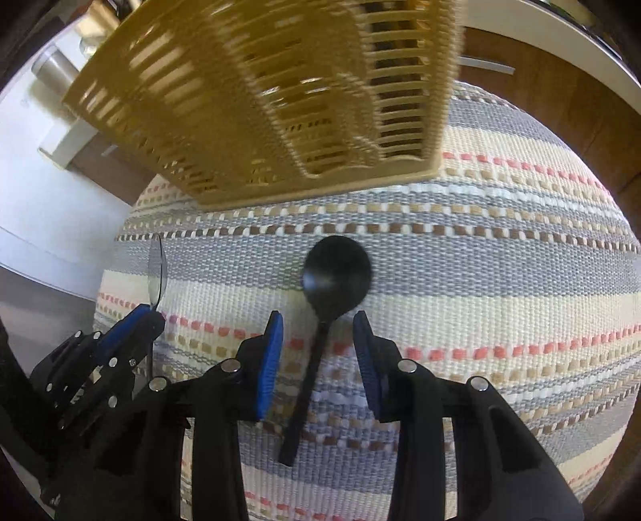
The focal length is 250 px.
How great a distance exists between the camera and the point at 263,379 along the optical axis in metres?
0.076

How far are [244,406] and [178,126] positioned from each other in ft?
0.402

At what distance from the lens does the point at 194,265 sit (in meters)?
0.170

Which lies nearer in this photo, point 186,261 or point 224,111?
point 224,111

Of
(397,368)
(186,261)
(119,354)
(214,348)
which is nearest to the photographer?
(397,368)

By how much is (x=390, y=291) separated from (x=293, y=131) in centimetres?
9.5

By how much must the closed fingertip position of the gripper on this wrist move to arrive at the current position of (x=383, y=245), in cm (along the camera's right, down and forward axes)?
(3.6, -4.5, 0.7)

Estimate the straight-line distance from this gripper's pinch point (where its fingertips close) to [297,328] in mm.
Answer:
16

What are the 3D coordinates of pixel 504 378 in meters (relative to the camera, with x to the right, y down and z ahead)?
(0.104, 0.066, 0.096)

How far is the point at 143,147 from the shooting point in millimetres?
103

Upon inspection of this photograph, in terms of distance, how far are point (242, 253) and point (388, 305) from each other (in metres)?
0.098

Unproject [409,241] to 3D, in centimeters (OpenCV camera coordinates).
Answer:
(5.1, -1.1, 13.3)

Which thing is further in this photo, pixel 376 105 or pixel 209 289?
pixel 209 289

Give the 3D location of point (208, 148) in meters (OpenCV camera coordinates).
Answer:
(-0.058, -0.060, 0.111)

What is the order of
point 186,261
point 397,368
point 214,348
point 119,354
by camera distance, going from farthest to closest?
1. point 186,261
2. point 214,348
3. point 119,354
4. point 397,368

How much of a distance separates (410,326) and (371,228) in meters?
0.060

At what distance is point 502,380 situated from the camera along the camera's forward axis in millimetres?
96

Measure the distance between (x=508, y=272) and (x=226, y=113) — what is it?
6.62 inches

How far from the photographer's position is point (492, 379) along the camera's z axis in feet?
0.325

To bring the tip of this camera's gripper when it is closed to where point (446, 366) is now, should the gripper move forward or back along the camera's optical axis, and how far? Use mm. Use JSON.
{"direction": "back", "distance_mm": 20}

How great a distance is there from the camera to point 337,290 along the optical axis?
0.419 ft

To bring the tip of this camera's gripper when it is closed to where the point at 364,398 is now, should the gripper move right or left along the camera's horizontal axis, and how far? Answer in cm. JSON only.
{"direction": "right", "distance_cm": 2.3}

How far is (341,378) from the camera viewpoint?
0.123 meters

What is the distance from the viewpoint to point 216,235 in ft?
0.560

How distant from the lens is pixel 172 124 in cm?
9.0

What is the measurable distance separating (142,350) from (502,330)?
0.214 m
